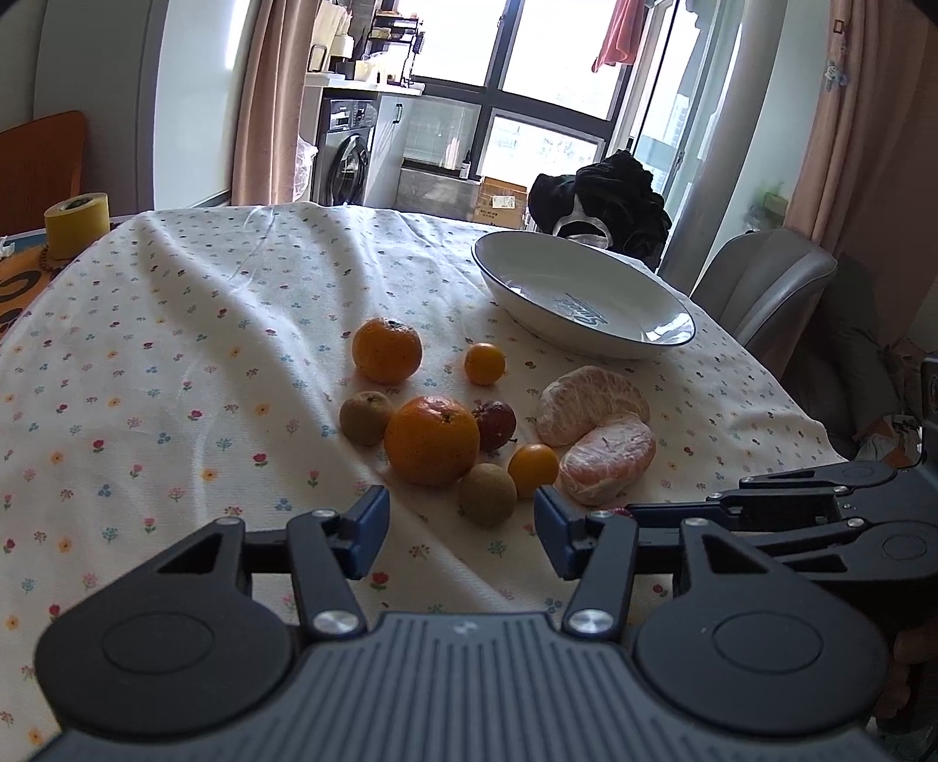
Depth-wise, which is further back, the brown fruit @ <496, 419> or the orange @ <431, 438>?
the brown fruit

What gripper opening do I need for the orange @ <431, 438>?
approx. 4.2 centimeters

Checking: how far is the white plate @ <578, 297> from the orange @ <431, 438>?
approx. 27.6 centimeters

